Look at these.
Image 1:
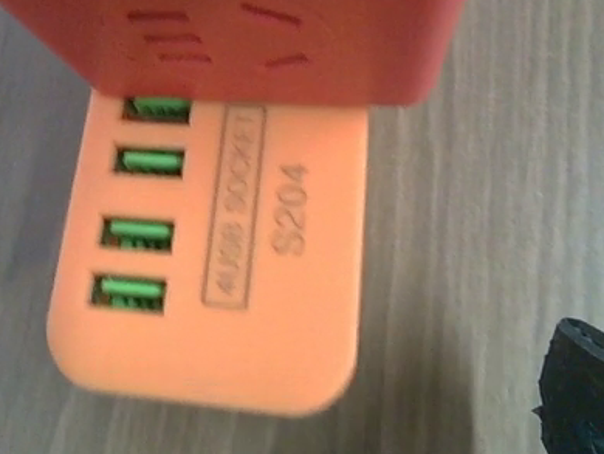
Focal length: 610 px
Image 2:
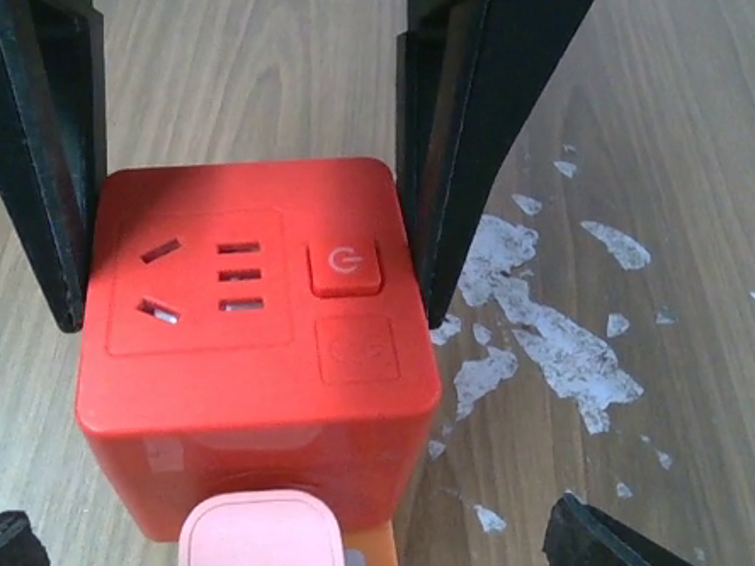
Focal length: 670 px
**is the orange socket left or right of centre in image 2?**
left

